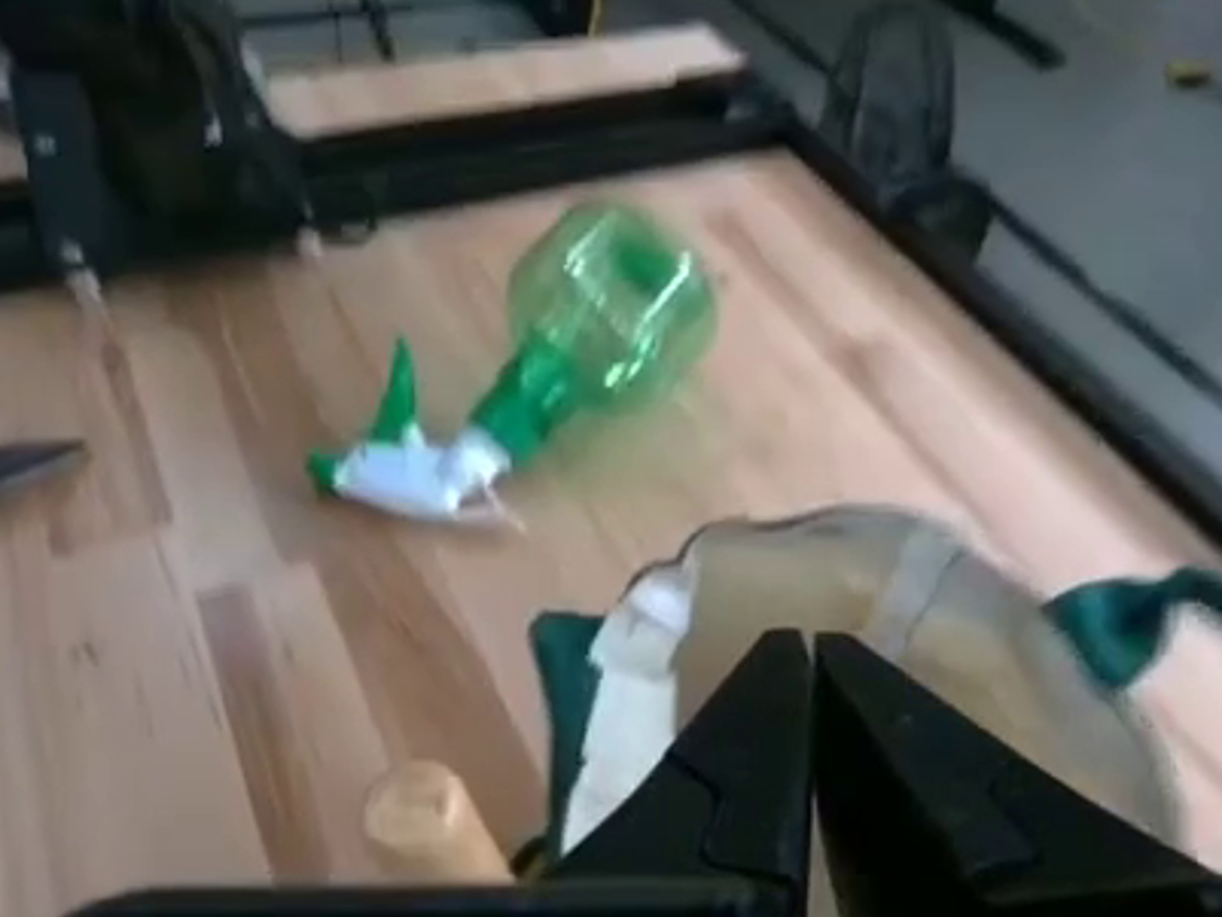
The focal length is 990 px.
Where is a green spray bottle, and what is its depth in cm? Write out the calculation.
Pixel: (611, 303)
Opposite edges: (359, 502), (683, 249)
Span in the image = √((683 - 359)² + (502 - 249)²) = 411 px
Actual span ≈ 17.5 cm
Depth = focal length · actual span / span in the image = 990 · 17.5 / 411 = 42.2 cm
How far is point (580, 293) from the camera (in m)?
0.427
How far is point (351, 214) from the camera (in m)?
0.541
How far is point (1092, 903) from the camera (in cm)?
4.4
